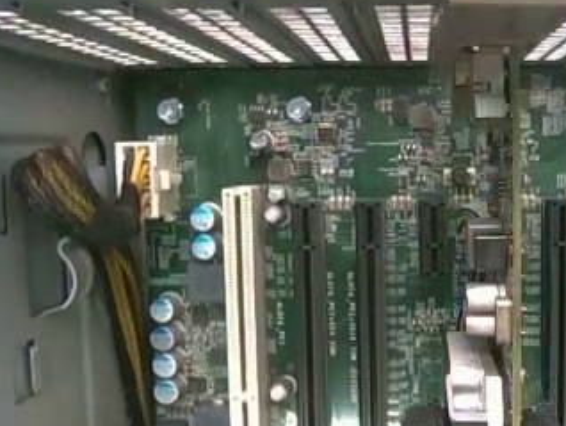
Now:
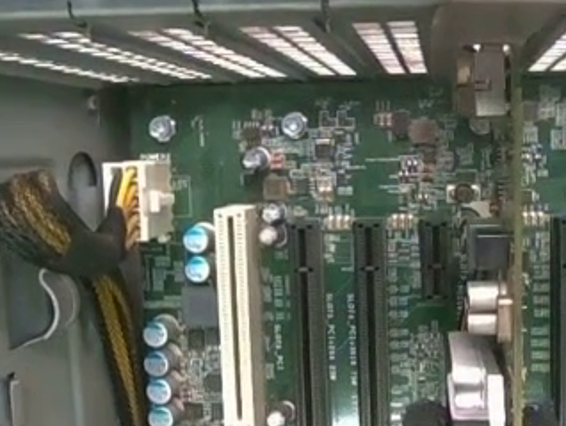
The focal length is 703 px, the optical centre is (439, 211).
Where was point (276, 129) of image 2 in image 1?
[281, 113]
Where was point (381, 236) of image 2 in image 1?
[381, 216]
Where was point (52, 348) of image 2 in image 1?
[66, 319]
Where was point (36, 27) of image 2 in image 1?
[82, 3]
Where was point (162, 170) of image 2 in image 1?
[170, 150]
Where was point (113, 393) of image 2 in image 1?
[119, 366]
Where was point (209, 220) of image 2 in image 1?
[215, 199]
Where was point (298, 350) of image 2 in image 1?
[300, 325]
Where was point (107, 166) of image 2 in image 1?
[120, 145]
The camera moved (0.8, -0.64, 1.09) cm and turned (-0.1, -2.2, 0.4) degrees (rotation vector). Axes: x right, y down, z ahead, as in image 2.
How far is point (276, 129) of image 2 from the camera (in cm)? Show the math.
Same point in image 1: (281, 113)
Lens distortion: small
Without the rotation = (281, 113) rotated by (0.1, 2.2, -0.4) degrees = (308, 114)
Shift in x = 308 - 276 = 32 px
Pixels from centre = 308 - 439 = -131 px
Depth = (focal length × move right - pixels from centre × move ahead) / shift = (703 × 0.8 - (-131) × 1.09) / 32 = (562.4 - (-142.79)) / 32 = 705.19 / 32 = 22.0 cm
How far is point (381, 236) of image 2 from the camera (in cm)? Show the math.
Same point in image 1: (381, 216)
Lens distortion: small
Without the rotation = (381, 216) rotated by (0.1, 2.2, -0.4) degrees = (408, 215)
Shift in x = 408 - 381 = 27 px
Pixels from centre = 408 - 439 = -31 px
Depth = (focal length × move right - pixels from centre × move ahead) / shift = (703 × 0.8 - (-31) × 1.09) / 27 = (562.4 - (-33.79)) / 27 = 596.19 / 27 = 22.1 cm
